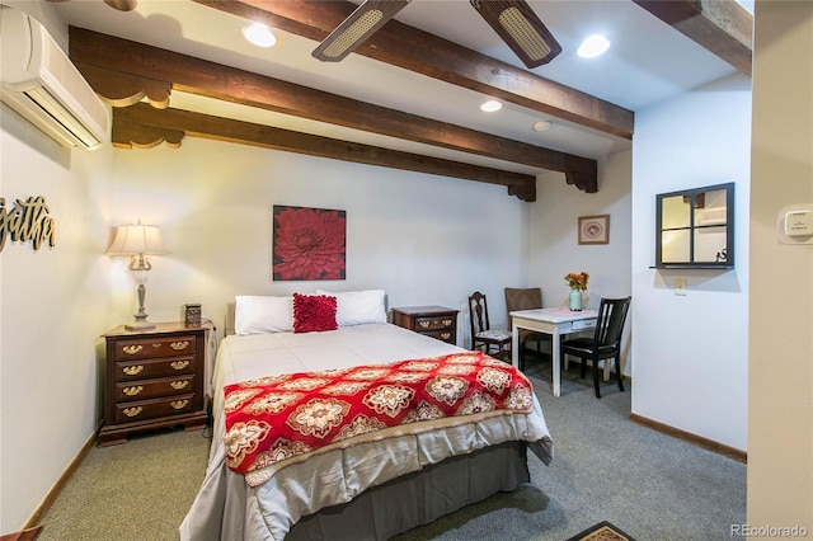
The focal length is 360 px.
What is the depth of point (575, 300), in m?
4.074
